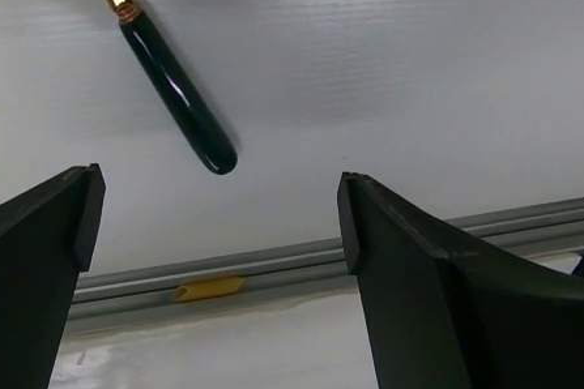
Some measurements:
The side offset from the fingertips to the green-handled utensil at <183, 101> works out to 15 millimeters left.
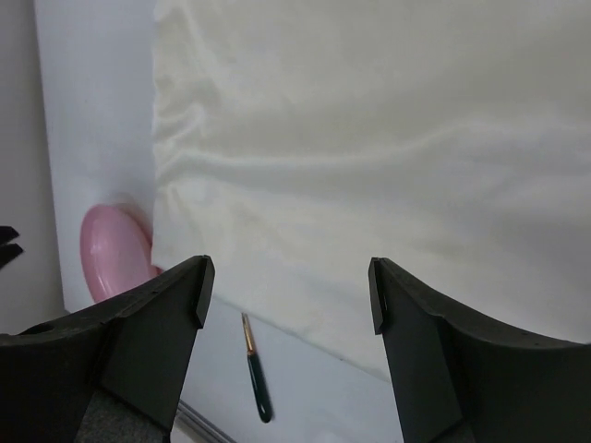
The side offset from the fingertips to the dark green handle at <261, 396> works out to 43 millimeters left.
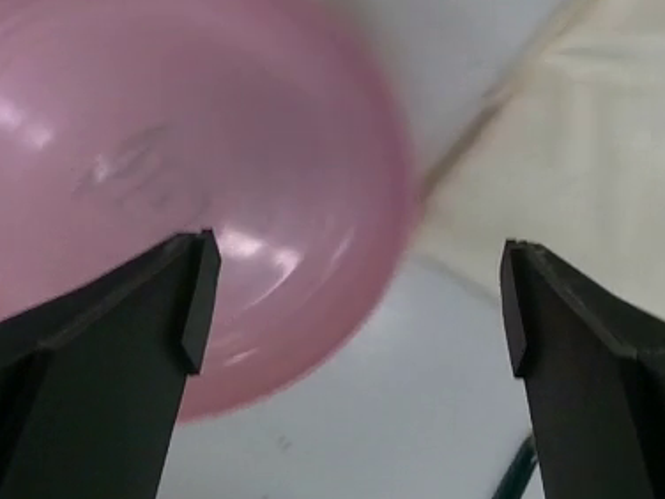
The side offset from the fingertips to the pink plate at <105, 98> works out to 96 millimeters left.
